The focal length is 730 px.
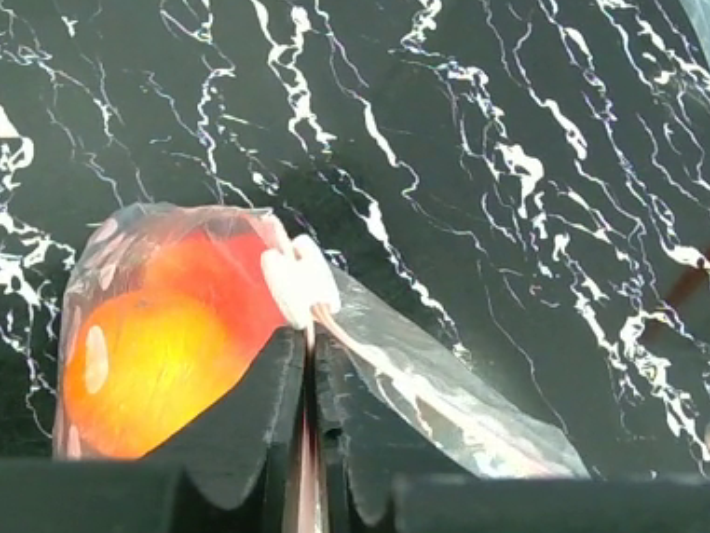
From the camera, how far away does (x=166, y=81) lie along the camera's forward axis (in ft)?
1.580

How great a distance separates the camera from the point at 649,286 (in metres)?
0.535

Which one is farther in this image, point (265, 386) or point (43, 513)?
point (265, 386)

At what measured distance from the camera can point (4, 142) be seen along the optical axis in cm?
44.1

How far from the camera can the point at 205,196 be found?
46.7 centimetres

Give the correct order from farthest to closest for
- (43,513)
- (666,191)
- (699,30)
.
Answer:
1. (699,30)
2. (666,191)
3. (43,513)

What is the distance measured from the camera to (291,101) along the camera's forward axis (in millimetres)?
502

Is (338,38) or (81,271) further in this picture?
(338,38)

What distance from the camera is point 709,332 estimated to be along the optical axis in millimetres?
537

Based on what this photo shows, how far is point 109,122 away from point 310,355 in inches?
15.07

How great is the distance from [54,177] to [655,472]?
1.428 ft

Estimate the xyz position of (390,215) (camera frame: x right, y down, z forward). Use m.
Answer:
(0.023, -0.035, 0.497)

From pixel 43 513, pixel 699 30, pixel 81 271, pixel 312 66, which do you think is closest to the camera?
pixel 43 513

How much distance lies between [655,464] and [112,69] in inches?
17.64

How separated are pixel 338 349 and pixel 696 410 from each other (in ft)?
1.525

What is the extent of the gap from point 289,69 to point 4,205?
0.692 ft

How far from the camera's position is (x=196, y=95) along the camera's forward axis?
0.484 metres

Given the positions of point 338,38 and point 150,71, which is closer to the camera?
point 150,71

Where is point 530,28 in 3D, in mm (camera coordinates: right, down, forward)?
(137, -187, 575)

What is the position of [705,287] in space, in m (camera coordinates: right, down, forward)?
(0.258, 0.016, 0.548)

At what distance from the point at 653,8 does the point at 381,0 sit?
0.242 m

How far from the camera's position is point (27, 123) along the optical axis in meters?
0.448

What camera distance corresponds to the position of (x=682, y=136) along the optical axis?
1.916 ft
